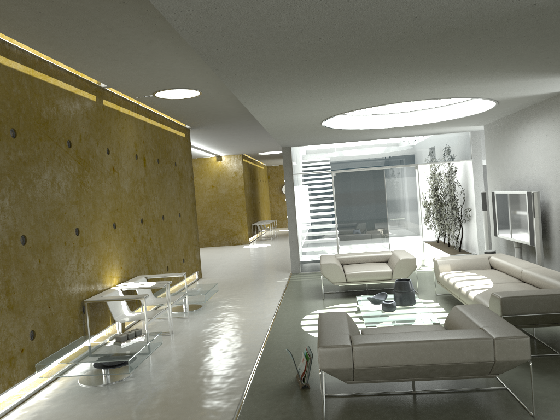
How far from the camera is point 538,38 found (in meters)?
3.62

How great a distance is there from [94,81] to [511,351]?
559cm

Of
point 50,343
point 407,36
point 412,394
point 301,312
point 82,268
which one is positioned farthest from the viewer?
point 301,312

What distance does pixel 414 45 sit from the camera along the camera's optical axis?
357 centimetres

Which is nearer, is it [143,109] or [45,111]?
[45,111]

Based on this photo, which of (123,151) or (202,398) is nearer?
(202,398)

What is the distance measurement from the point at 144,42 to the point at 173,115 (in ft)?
13.4

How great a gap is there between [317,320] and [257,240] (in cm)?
1260

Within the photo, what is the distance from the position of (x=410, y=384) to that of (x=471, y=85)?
317 cm

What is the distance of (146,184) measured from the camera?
782 cm

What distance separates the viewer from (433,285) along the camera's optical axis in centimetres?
801

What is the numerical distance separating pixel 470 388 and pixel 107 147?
17.0ft

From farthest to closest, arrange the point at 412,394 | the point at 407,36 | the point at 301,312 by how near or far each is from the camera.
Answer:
the point at 301,312 → the point at 412,394 → the point at 407,36

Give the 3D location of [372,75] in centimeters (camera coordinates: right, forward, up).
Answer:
(83, 439, 122)

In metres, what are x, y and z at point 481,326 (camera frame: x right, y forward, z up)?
(1.53, 3.67, -0.88)

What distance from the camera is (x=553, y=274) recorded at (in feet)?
17.4

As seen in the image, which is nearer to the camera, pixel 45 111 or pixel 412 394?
pixel 412 394

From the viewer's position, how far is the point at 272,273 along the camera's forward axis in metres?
10.6

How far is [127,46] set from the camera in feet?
16.1

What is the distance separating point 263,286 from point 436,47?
6.24 m

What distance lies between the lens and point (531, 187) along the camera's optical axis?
7.27 meters

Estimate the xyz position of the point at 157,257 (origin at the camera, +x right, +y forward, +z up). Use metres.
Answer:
(-2.04, 8.07, -0.79)

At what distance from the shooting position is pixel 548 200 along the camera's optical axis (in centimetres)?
673
